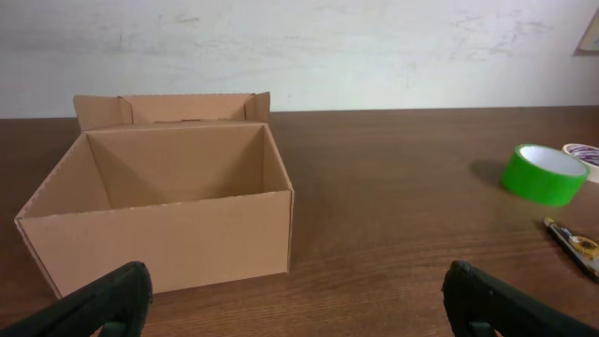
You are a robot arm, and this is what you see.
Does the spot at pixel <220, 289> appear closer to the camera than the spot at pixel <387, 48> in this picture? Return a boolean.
true
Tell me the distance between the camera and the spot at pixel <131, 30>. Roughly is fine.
50cm
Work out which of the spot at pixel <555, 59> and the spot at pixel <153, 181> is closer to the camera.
the spot at pixel <153, 181>
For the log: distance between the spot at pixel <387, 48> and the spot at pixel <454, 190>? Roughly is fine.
33cm
